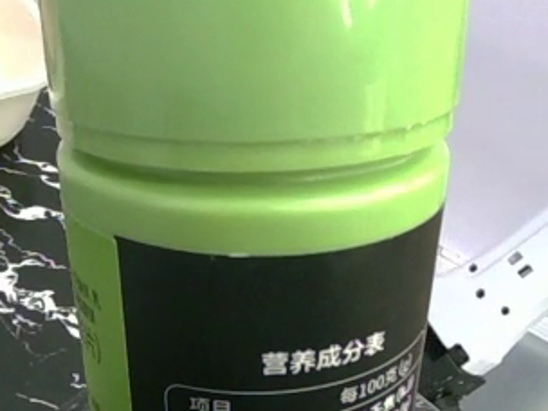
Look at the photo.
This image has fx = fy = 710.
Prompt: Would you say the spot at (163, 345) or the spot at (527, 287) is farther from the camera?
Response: the spot at (527, 287)

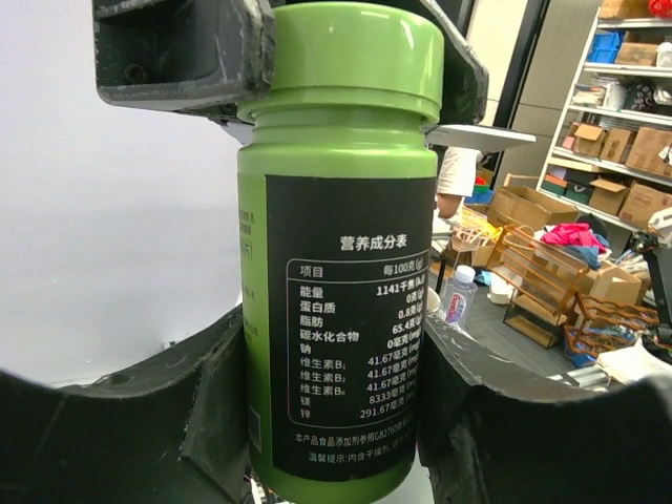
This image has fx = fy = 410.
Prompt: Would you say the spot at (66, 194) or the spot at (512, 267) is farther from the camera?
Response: the spot at (512, 267)

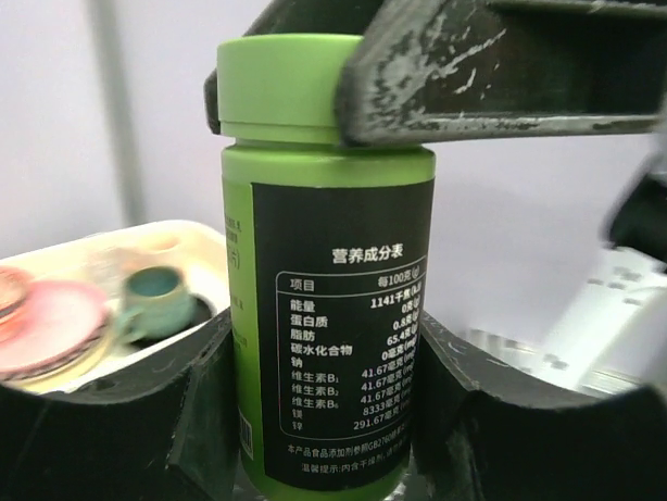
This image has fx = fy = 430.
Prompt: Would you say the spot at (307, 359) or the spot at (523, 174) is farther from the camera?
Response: the spot at (523, 174)

